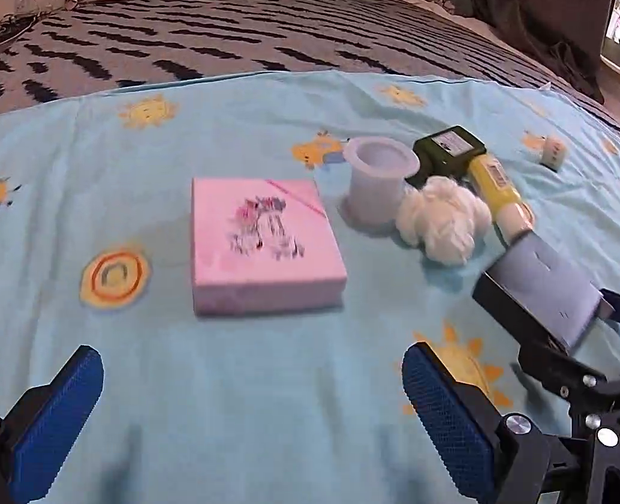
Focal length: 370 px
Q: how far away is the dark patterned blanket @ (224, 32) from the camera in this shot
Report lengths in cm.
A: approximately 58.9 centimeters
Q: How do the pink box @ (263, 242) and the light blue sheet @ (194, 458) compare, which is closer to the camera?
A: the light blue sheet
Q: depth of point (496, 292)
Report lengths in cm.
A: approximately 19.0 centimeters
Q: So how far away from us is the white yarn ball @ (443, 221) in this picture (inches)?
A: approximately 8.0 inches
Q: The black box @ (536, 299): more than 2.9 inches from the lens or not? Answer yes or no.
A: yes
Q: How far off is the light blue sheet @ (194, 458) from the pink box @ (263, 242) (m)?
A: approximately 0.107 meters
